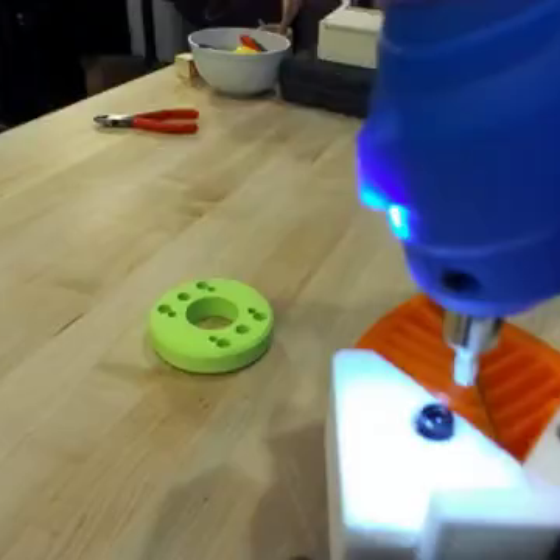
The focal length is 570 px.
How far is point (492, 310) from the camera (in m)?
0.101
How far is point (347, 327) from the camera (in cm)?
43.9
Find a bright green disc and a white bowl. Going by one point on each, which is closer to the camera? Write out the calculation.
Bright green disc: at (209, 324), depth ≈ 42.6 cm
White bowl: at (237, 63), depth ≈ 79.9 cm
Comparison: 42.6 < 79.9
Closer: bright green disc
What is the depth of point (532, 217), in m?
0.085
